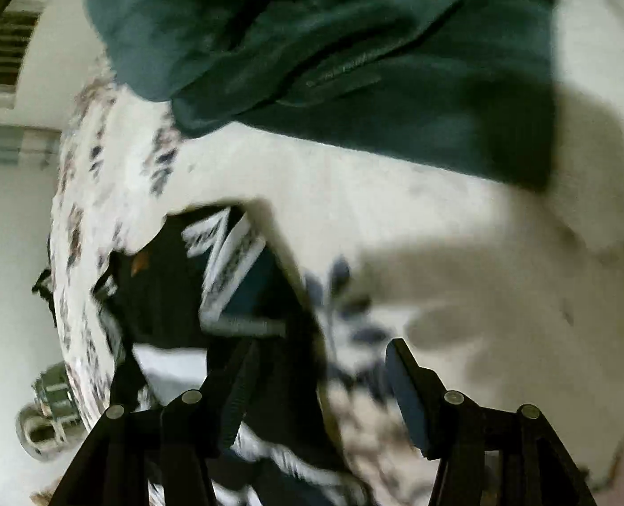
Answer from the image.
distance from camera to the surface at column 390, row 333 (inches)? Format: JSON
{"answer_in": 5.4}
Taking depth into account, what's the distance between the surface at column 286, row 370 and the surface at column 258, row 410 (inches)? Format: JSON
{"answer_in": 1.4}
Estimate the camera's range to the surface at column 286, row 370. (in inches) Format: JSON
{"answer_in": 6.1}
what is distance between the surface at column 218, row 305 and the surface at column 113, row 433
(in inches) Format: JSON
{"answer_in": 4.6}
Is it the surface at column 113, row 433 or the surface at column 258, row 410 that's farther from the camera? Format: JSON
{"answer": "surface at column 258, row 410"}
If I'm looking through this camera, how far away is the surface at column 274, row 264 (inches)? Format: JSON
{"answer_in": 6.6}
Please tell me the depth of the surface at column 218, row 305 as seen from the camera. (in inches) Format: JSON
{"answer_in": 6.4}
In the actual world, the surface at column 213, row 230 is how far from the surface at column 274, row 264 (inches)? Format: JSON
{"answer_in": 2.2}
